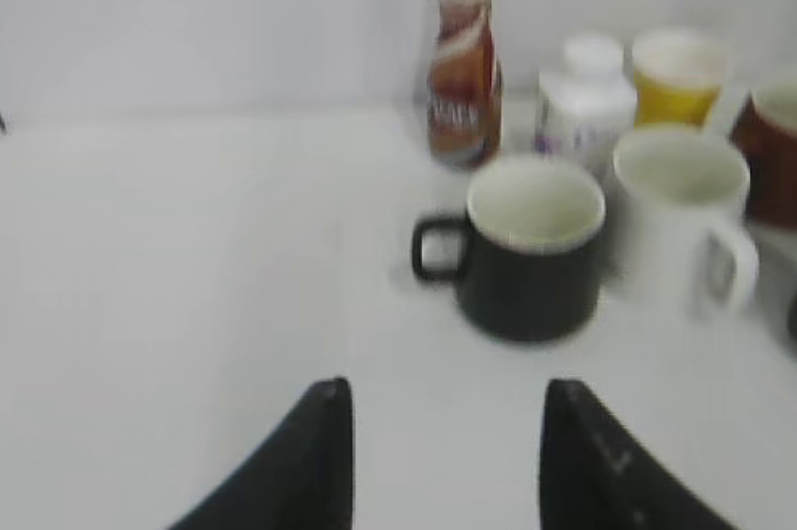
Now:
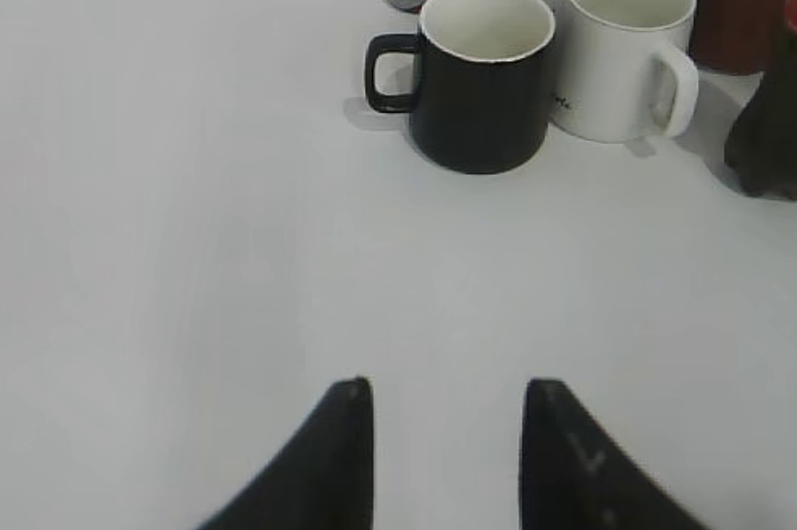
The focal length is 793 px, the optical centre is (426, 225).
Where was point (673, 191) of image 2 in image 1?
[734, 369]
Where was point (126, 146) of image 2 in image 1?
[173, 321]
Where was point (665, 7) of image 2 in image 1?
[717, 181]
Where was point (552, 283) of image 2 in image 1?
hidden
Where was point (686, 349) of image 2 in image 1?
out of view
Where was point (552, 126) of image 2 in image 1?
[604, 293]
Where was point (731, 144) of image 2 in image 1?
[795, 318]
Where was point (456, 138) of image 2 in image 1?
[506, 315]
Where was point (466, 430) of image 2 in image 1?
out of view
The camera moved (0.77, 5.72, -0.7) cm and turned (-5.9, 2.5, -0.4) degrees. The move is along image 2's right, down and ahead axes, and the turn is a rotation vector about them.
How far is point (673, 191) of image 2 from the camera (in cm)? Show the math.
In image 1: (734, 369)
Lens distortion: small
Corrected for the turn = (734, 369) rotated by (5.9, -2.5, 0.4) degrees = (690, 286)
Disparity in y = 286 - 191 = 95 px
Pixels from centre = 286 - 225 = 61 px
Depth = (focal length * move down - pixels from centre * move ahead) / disparity = (793 * 5.72 - 61 * (-0.7)) / 95 = (4535.96 - (-42.7)) / 95 = 4578.66 / 95 = 48.2 cm
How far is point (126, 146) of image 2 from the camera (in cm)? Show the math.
In image 1: (173, 321)
Lens distortion: small
Corrected for the turn = (173, 321) rotated by (5.9, -2.5, 0.4) degrees = (136, 238)
Disparity in y = 238 - 146 = 92 px
Pixels from centre = 238 - 225 = 13 px
Depth = (focal length * move down - pixels from centre * move ahead) / disparity = (793 * 5.72 - 13 * (-0.7)) / 92 = (4535.96 - (-9.1)) / 92 = 4545.06 / 92 = 49.4 cm
